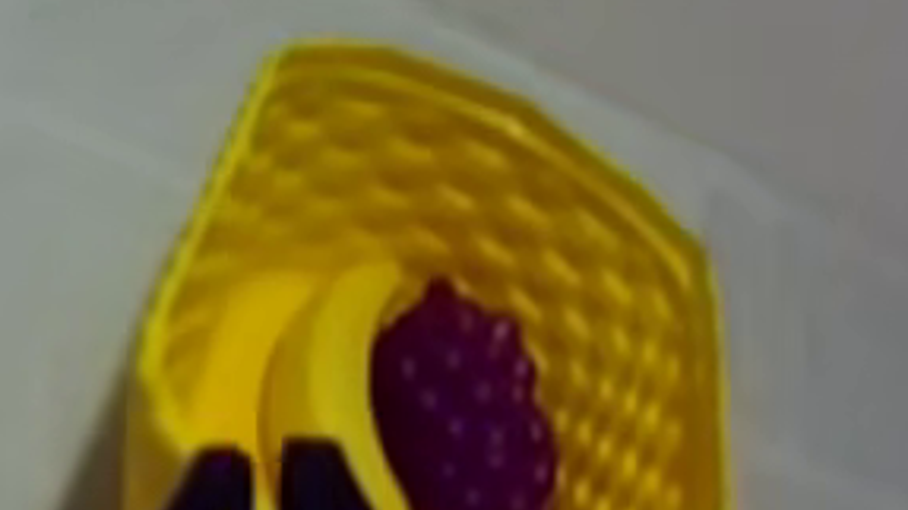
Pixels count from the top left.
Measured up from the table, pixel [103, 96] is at 0.000 meters.
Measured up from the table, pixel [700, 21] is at 0.062 meters.
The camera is 0.335 meters above the table.
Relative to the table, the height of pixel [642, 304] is 0.074 meters.
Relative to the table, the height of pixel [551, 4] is 0.031 meters.
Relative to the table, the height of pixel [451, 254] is 0.041 meters.
